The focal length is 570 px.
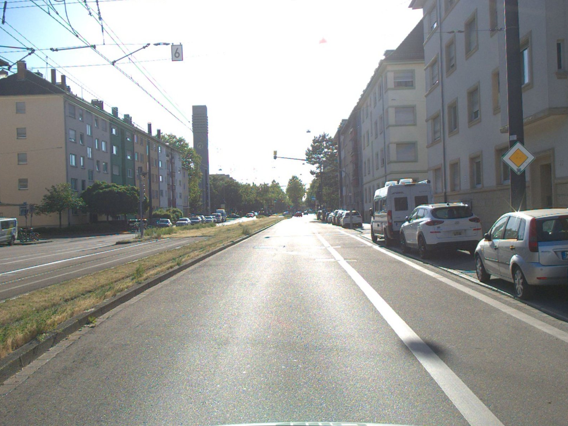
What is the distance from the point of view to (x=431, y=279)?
516 inches

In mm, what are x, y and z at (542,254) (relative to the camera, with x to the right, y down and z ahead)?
(4293, 656, 9455)

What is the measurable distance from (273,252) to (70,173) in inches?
2040

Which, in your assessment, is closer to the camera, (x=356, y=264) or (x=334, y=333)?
(x=334, y=333)

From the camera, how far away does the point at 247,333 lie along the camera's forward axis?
7190mm

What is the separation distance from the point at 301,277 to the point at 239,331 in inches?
246

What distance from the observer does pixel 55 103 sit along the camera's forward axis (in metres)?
66.7

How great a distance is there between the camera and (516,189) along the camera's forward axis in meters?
22.2

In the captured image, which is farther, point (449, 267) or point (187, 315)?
point (449, 267)

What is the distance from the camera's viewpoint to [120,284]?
11608mm

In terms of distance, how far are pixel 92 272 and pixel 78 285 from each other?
9.36 ft

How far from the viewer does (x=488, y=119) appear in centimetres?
2503

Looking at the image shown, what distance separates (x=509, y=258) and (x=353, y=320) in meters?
4.01

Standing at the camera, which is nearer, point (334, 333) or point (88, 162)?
point (334, 333)

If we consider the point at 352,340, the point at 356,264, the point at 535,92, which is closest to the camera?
the point at 352,340

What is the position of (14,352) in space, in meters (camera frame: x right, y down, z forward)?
(-2.73, 1.34, 5.83)

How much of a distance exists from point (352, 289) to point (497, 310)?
3143 millimetres

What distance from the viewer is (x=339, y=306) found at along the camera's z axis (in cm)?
935

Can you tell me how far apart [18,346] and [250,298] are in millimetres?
4604

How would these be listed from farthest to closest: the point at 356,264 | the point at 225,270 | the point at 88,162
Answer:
the point at 88,162 > the point at 356,264 > the point at 225,270

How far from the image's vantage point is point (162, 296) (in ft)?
34.3

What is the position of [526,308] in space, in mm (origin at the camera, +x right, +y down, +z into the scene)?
(3911, 1468, 9181)

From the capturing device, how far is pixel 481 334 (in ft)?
23.6
